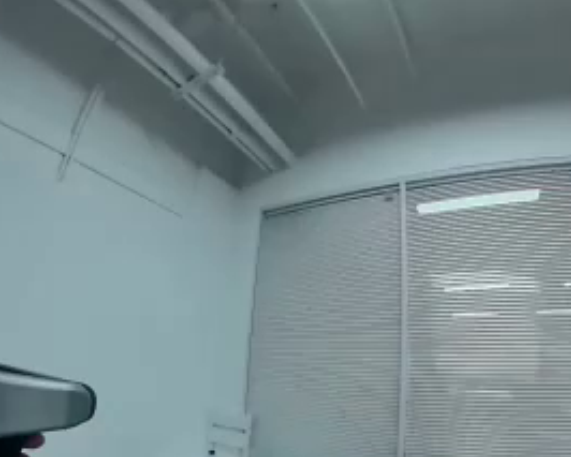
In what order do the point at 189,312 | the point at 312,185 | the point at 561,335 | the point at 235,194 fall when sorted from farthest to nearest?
the point at 235,194, the point at 312,185, the point at 189,312, the point at 561,335

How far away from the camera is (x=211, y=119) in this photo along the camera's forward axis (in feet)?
7.67

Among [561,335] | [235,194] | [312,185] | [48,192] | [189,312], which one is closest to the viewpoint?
[561,335]

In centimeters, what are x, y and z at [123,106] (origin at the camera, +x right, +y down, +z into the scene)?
(-103.8, -82.4, 208.6)

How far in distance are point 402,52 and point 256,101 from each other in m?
1.38

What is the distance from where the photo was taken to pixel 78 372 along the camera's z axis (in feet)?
4.82

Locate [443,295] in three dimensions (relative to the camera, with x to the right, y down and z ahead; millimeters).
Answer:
(876, 338, 1650)

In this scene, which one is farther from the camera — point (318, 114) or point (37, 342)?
point (318, 114)

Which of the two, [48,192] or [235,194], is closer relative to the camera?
[48,192]

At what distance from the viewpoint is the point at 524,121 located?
6.023 ft

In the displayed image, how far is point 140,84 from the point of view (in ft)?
7.31

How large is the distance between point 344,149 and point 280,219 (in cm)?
72.0

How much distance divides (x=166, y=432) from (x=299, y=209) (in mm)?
1818

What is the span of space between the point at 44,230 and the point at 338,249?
5.604 ft

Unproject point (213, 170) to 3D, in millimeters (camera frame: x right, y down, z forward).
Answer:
(-576, -474, 2709)

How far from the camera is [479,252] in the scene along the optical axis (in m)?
1.64

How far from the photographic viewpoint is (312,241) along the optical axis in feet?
7.53

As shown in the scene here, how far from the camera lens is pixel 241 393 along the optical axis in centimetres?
205.9

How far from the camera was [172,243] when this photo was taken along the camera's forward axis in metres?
2.22

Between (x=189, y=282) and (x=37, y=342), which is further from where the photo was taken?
(x=189, y=282)

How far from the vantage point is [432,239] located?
1826 mm

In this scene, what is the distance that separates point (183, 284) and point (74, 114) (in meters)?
1.25

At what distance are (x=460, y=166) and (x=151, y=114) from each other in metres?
2.05
